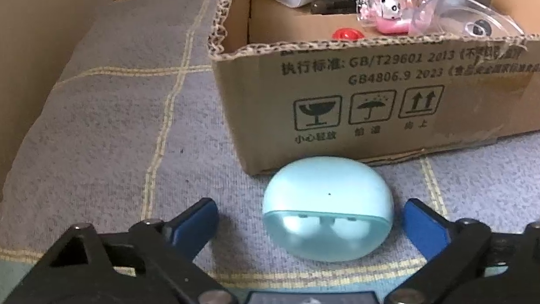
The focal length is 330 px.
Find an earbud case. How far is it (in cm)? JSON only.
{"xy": [327, 221], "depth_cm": 13.2}
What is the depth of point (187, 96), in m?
0.210
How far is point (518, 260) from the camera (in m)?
0.067
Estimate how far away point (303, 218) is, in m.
0.133
